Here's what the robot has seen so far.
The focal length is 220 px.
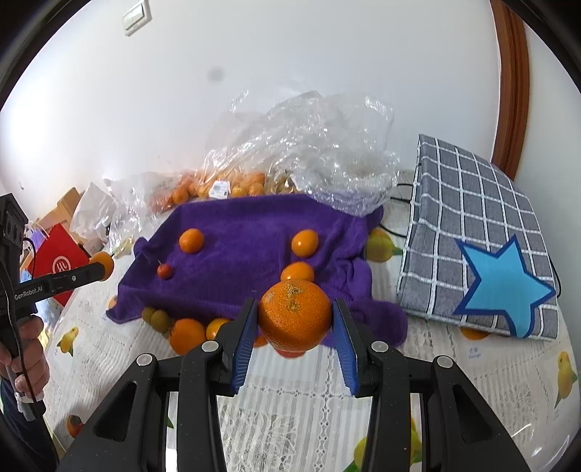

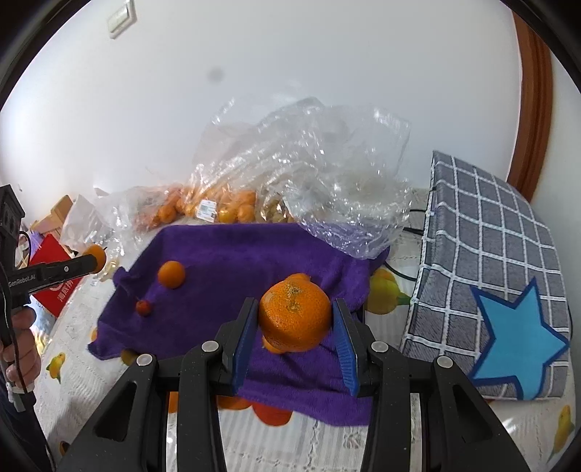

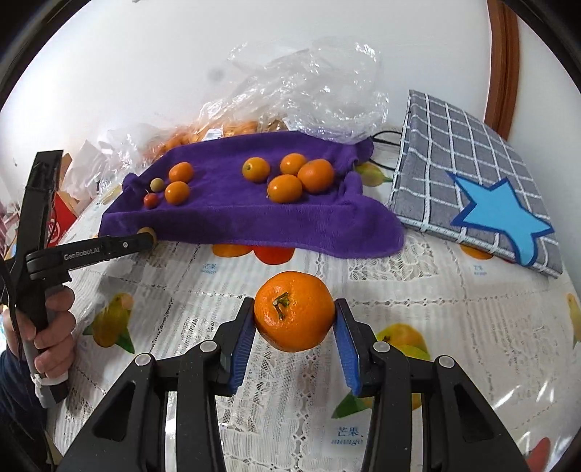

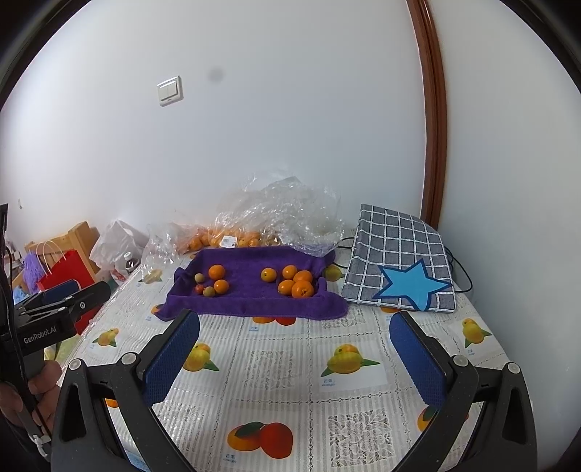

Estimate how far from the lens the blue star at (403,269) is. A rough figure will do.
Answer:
18 inches
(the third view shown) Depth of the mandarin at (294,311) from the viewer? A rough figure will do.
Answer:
4 inches
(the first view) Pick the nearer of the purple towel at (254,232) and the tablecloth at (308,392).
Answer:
The tablecloth
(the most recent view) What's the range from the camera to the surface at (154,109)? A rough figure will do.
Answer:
21 inches
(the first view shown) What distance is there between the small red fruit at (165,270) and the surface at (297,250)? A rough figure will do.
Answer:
8 inches
